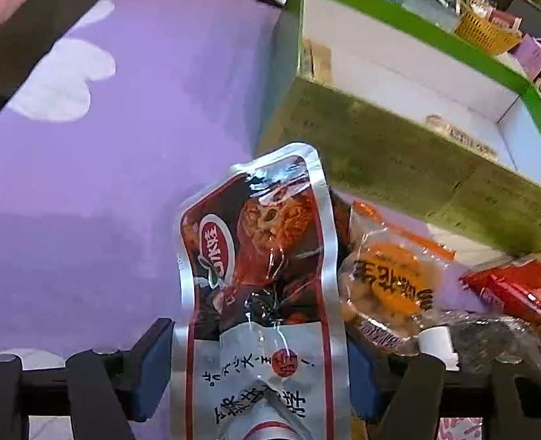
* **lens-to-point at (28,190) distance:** 0.22 m
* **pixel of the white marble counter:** White marble counter not found
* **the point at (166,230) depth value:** 0.24 m
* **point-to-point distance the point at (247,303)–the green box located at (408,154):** 0.17 m
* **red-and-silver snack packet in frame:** Y
